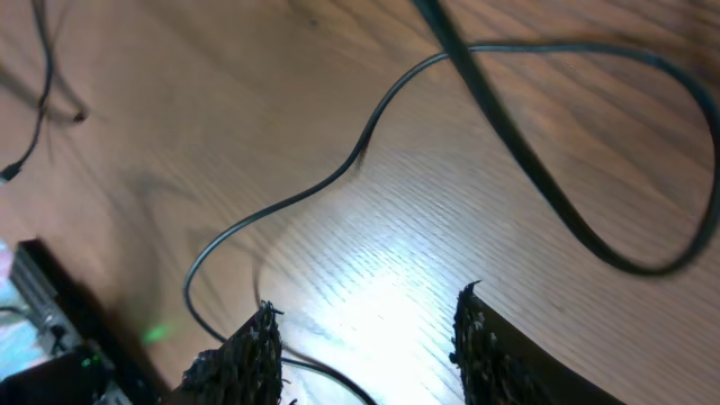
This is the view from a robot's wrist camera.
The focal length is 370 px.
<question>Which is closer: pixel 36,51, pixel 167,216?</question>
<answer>pixel 167,216</answer>
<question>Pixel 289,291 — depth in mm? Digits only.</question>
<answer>291</answer>
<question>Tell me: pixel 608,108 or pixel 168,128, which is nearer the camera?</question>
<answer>pixel 608,108</answer>
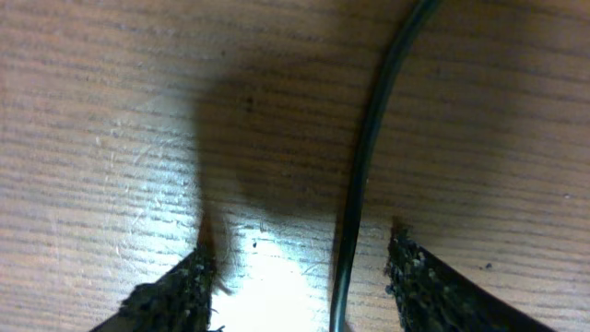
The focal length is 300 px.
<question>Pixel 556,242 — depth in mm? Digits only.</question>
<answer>95</answer>
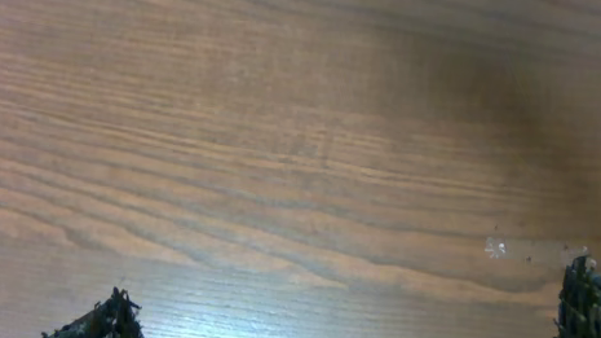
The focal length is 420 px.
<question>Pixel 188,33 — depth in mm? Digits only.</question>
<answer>328</answer>
